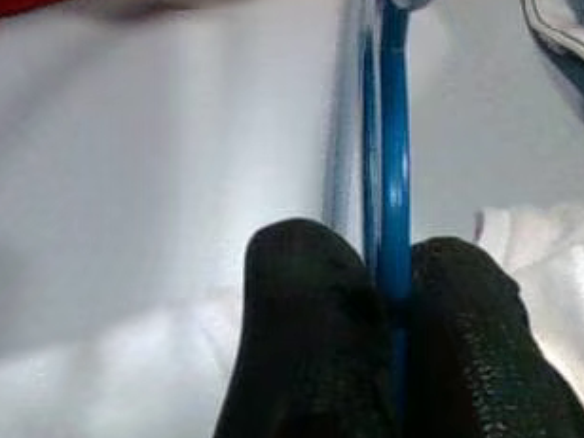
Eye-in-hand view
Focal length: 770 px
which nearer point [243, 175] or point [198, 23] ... Point [243, 175]
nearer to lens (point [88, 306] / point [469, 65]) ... Point [88, 306]
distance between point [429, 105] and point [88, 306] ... 13.2 cm
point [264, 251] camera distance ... 8.7 cm
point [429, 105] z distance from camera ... 25.0 cm
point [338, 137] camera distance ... 22.9 cm
